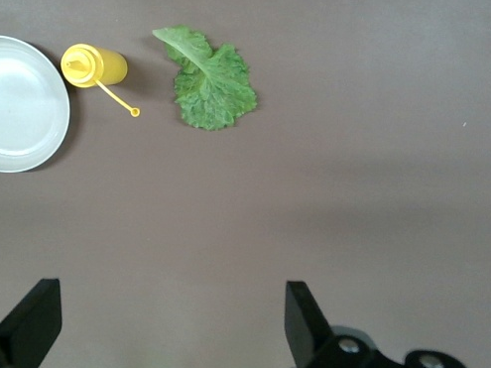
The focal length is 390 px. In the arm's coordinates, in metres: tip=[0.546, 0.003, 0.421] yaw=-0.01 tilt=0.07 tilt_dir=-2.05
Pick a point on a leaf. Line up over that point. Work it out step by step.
Leaf: pixel (215, 94)
Where the gripper would land: (200, 140)
Offset right in the image ≈ 0.023 m
Offset up in the image ≈ 0.069 m
Image right, in the arm's axes = (cos(yaw), sin(yaw)) = (cos(-0.01), sin(-0.01)) = (1.000, -0.010)
Image up, in the arm's axes = (-sin(yaw), cos(yaw)) = (0.010, 1.000)
Move = offset right * image right + offset up * image up = 0.023 * (1.000, -0.010) + 0.069 * (0.010, 1.000) = (0.024, 0.069) m
Goal = tip + move = (0.546, 0.003) + (0.024, 0.069) = (0.570, 0.072) m
Distance to move = sqrt(0.024^2 + 0.069^2) = 0.073 m
Lined up before the move (within 0.02 m)? 0.073 >= 0.02, so no
